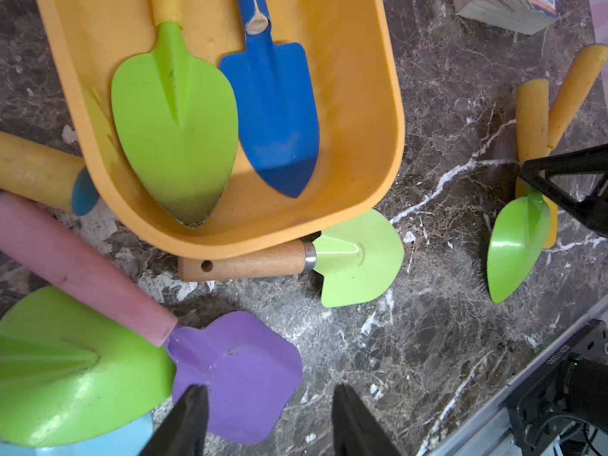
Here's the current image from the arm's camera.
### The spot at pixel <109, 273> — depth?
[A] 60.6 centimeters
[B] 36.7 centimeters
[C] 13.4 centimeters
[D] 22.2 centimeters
C

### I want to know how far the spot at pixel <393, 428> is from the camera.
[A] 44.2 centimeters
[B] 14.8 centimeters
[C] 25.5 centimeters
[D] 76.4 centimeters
C

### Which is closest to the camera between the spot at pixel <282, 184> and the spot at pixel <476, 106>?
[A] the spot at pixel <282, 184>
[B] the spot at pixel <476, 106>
A

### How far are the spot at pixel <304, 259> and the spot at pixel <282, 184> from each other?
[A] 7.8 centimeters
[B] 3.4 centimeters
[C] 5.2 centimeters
C

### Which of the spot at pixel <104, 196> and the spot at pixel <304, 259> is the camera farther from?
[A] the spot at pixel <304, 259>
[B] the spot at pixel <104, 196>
A

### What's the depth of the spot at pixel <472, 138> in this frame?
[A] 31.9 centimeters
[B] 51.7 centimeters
A

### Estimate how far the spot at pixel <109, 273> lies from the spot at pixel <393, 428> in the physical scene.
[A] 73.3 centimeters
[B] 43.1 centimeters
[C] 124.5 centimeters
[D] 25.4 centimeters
D

